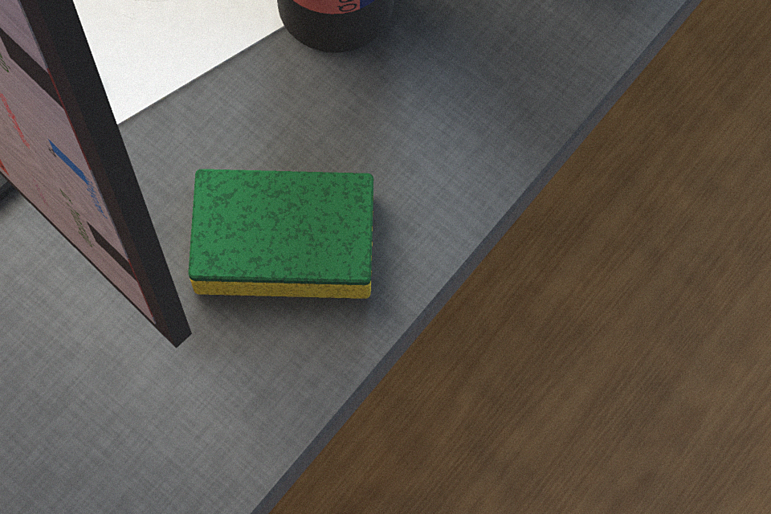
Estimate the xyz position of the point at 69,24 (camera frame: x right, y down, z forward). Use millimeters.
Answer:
(-71, -52, 338)

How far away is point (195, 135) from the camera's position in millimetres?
754

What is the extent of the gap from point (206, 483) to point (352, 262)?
0.122 metres

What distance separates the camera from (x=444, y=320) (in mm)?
1382

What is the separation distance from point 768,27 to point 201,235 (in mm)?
937

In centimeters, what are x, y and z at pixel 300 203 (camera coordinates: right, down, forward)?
(-4.0, -2.5, 71.4)

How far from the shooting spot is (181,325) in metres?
0.548

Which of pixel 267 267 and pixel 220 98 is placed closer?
pixel 267 267

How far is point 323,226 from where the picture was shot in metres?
0.710

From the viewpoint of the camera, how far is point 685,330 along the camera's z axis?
1382mm

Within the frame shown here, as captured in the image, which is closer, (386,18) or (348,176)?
(348,176)

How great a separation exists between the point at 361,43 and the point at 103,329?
19.5cm

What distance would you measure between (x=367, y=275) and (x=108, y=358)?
0.130 metres

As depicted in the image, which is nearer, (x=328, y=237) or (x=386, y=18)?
(x=328, y=237)

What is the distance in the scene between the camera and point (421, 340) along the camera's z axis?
1.375 m

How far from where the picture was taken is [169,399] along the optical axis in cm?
70.7

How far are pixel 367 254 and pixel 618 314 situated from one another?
0.718 m

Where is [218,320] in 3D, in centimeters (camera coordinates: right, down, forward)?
(-8.0, 3.0, 72.1)

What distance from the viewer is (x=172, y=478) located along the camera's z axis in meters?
0.694

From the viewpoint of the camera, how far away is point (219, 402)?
27.83 inches

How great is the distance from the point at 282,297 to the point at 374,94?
0.117 m
